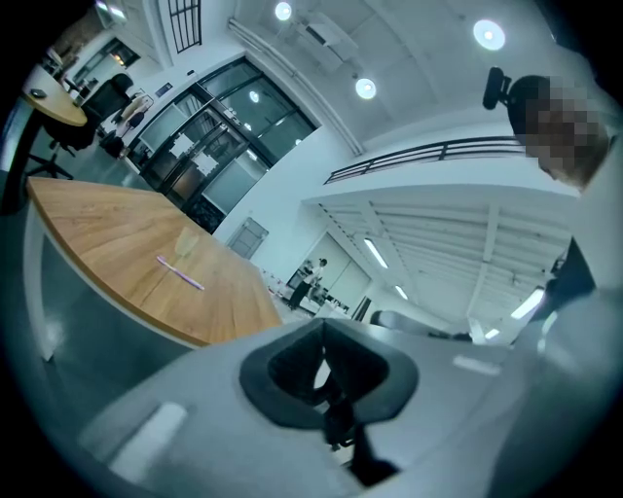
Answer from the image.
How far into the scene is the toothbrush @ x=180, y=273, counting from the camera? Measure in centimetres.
36.6
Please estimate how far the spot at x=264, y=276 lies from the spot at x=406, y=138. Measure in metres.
4.420
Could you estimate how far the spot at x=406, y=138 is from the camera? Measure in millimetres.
2376
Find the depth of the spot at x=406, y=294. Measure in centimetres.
422.2
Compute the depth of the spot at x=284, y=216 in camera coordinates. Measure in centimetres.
336.6
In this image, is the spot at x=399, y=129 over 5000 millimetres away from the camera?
No
